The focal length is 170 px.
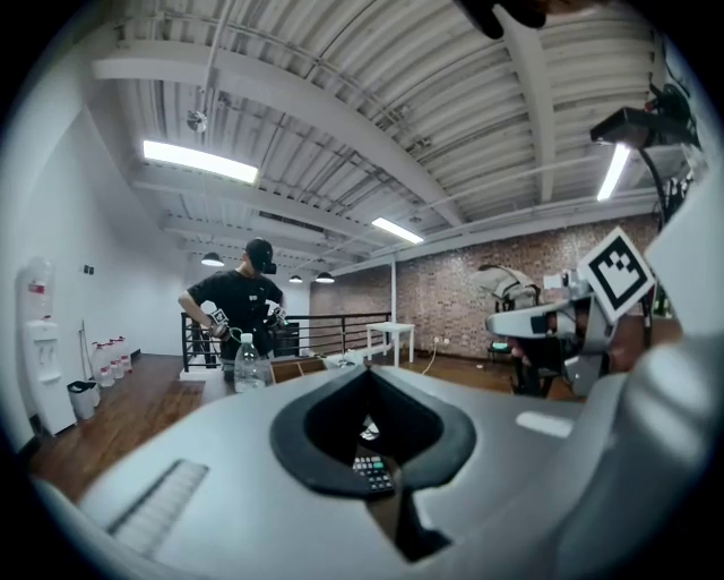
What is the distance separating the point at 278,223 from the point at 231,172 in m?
1.738

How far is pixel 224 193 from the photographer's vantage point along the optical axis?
1978 millimetres

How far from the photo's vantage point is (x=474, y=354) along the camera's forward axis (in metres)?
2.882

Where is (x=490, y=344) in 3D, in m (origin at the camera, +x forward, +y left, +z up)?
(2.458, -2.205, -1.082)

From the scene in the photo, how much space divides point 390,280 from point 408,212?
1.969 meters

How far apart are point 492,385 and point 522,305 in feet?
7.240

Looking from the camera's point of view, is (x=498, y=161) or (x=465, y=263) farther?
(x=465, y=263)

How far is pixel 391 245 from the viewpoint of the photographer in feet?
13.762

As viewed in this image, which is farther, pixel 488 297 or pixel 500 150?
pixel 488 297

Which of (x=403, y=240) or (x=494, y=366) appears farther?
(x=403, y=240)

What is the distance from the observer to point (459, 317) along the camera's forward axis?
126.01 inches

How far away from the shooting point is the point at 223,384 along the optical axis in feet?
2.056

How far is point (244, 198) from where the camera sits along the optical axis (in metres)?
2.188

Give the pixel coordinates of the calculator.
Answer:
(372, 470)

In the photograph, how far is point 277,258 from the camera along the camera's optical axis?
17.775ft

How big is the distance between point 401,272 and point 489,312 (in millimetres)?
2301

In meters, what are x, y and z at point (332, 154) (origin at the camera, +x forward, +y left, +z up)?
(1.814, 0.382, 1.586)

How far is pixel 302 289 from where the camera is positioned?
6.283 metres
